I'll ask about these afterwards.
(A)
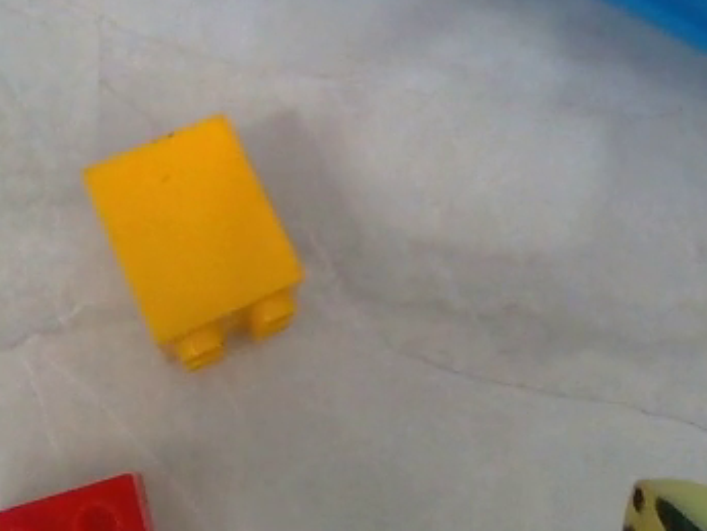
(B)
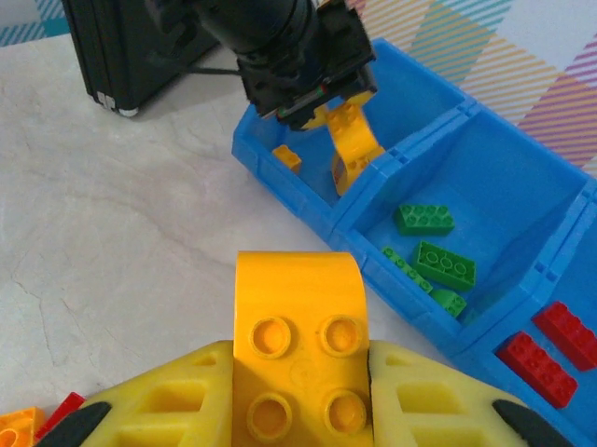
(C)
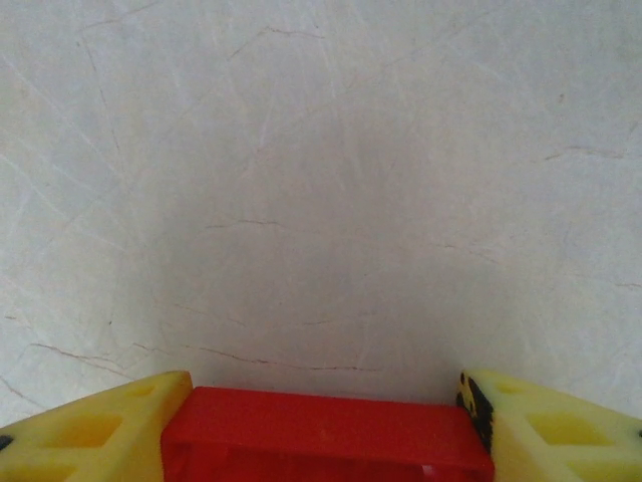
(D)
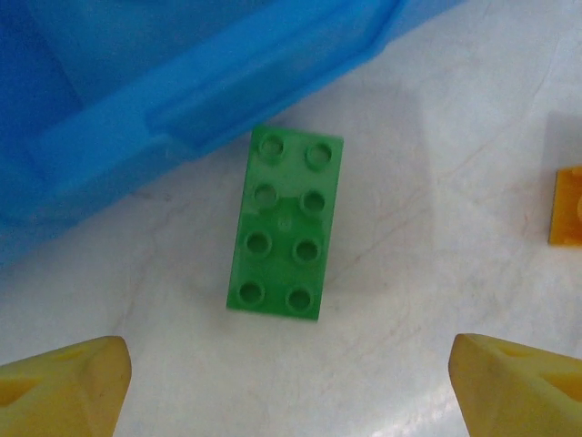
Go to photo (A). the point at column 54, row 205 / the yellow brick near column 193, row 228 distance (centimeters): 4.8
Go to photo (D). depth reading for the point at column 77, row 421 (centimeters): 7.1
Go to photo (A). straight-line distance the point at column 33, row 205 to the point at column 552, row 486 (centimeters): 13.5
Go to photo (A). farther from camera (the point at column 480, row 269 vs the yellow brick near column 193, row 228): point at column 480, row 269
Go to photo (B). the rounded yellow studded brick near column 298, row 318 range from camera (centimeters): 8.4
